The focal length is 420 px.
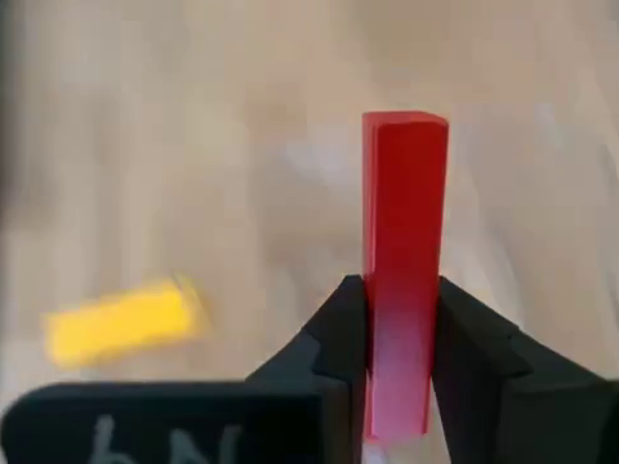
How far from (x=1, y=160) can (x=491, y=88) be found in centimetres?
35.5

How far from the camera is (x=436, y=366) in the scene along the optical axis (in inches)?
2.93

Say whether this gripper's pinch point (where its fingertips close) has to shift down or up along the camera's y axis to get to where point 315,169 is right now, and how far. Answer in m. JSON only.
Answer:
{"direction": "up", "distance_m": 0.059}

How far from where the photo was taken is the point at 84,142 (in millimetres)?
314

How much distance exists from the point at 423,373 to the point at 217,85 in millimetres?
273

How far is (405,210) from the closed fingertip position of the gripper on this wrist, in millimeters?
36

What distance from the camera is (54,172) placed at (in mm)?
312

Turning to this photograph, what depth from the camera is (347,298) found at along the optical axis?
0.09 metres

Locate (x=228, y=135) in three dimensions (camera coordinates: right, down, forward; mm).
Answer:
(-55, -67, 293)

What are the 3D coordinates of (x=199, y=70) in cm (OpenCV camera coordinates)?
(-8.0, -11.9, 31.2)

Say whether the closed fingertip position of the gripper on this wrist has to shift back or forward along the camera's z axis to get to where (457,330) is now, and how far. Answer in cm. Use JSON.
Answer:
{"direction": "back", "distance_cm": 3.3}

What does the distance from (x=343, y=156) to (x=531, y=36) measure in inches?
6.16

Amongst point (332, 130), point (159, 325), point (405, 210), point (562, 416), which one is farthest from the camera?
point (332, 130)

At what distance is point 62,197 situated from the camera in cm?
30.5

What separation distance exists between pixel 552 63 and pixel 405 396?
0.27 meters

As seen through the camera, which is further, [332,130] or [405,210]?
[332,130]

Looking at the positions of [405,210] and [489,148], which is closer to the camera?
[405,210]

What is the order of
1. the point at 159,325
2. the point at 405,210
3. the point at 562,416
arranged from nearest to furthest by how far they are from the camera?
the point at 562,416 < the point at 405,210 < the point at 159,325

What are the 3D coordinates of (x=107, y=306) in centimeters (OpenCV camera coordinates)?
(-12.0, 4.4, 25.9)

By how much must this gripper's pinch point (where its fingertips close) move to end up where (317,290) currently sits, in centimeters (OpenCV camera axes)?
(-1.5, 1.8, 14.5)

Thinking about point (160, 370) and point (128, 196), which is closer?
point (160, 370)

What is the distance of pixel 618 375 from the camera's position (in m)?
0.21

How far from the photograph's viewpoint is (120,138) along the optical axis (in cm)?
30.9

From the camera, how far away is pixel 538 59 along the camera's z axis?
0.873ft

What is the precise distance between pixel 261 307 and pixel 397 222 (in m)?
0.19

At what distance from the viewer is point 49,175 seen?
1.023 feet

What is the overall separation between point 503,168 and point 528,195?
0.075 ft
